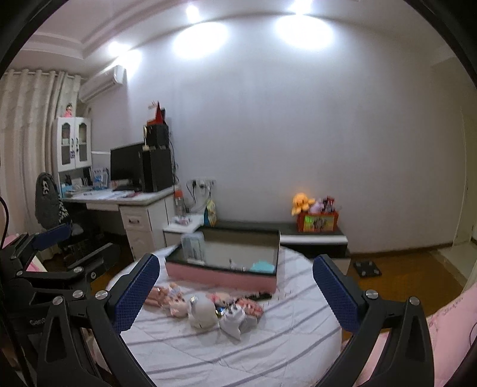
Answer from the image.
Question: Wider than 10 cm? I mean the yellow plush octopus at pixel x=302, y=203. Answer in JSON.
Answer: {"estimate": true}

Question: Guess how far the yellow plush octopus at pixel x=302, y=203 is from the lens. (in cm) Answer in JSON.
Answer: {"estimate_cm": 133.3}

